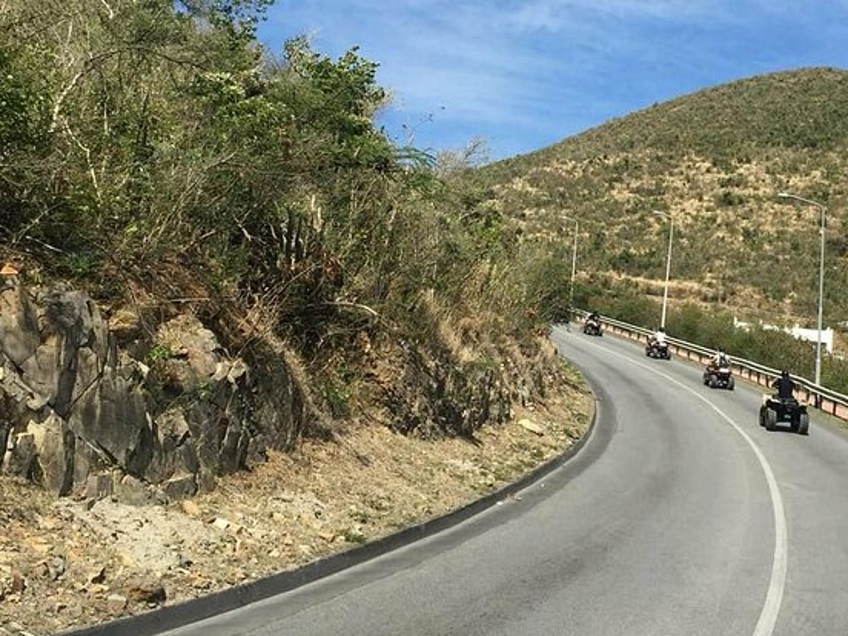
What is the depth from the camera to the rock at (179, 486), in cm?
864.8
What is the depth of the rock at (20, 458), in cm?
711.7
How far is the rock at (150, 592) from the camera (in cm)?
671.5
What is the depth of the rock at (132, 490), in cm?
801.6
